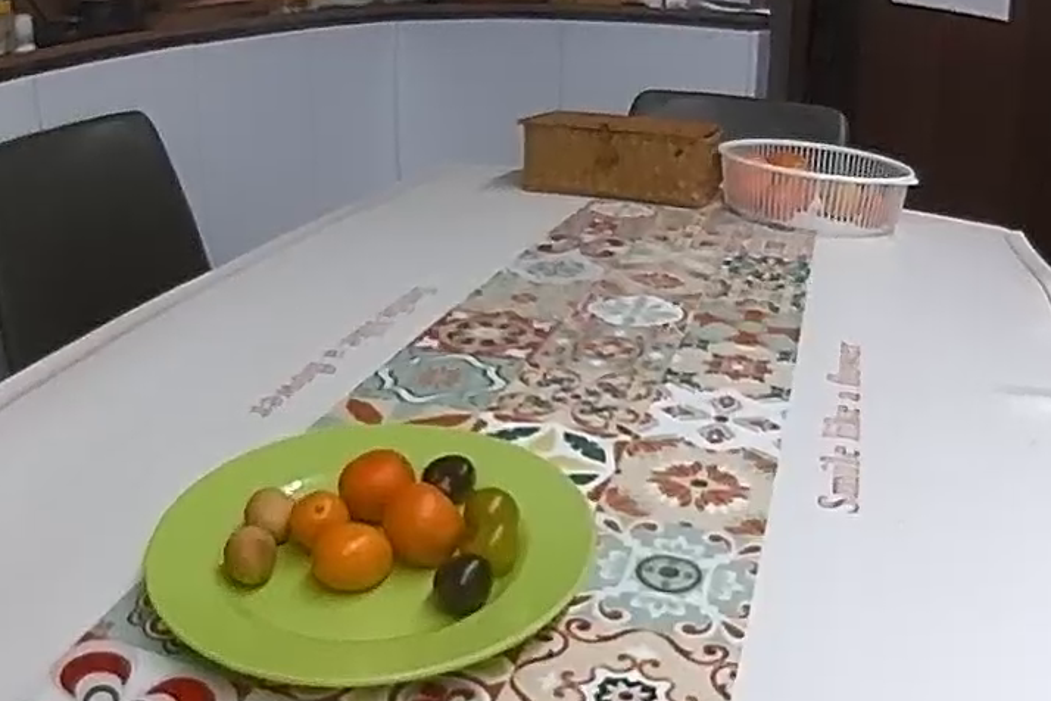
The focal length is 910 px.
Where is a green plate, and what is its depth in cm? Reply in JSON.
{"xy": [280, 632], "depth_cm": 38.9}
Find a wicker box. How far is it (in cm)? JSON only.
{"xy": [591, 153], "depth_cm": 115.7}
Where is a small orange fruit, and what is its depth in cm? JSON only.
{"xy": [354, 552], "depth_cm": 41.5}
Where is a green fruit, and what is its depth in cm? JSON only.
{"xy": [459, 586], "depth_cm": 39.8}
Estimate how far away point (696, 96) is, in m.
1.42
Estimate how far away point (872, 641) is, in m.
0.40
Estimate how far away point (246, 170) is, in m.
1.63
